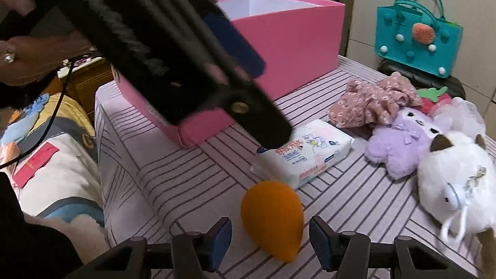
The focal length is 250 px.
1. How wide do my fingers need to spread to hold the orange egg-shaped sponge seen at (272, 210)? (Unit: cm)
4.0 centimetres.
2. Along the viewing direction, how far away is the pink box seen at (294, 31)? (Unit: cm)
25.1 centimetres.
